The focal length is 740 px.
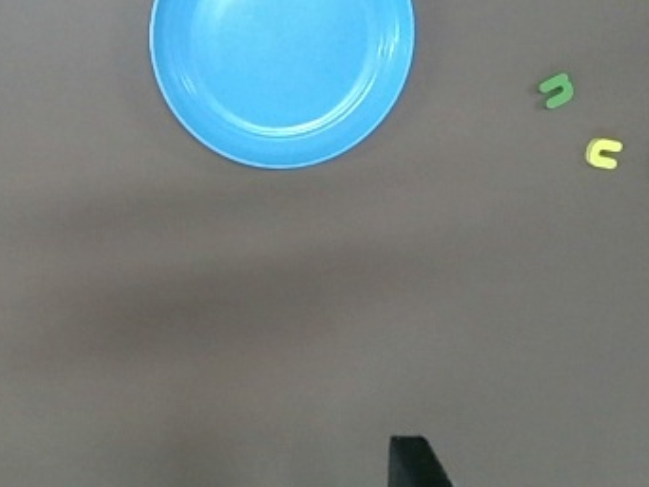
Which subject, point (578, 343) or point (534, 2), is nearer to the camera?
point (534, 2)

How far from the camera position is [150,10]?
1.759 feet

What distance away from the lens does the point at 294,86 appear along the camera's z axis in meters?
0.56

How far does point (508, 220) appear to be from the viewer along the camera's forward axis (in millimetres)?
635

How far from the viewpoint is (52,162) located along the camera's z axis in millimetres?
559

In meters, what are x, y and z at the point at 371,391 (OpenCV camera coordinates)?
(0.039, 0.127, 0.665)

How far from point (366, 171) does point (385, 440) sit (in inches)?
9.70

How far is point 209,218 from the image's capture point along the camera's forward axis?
59.4 centimetres

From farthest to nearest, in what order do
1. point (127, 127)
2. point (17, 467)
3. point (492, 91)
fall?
point (17, 467) > point (492, 91) > point (127, 127)

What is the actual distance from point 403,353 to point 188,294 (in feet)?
0.64

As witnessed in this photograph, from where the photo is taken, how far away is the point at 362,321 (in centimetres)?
64.3

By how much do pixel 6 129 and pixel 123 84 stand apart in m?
0.10

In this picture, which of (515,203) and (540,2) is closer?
(540,2)

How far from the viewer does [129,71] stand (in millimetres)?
547

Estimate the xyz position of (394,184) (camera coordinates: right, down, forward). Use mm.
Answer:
(56, -49, 610)

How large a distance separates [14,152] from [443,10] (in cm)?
35.6

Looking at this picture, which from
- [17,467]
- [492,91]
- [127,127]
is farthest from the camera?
[17,467]

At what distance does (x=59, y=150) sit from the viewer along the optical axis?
1.828ft

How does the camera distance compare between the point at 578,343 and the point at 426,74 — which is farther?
the point at 578,343

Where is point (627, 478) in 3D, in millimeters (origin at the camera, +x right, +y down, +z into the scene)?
(272, 211, 733)

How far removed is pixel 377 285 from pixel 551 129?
189 millimetres

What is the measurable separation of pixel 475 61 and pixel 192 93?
22.5 centimetres

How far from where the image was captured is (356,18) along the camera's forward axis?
1.821ft
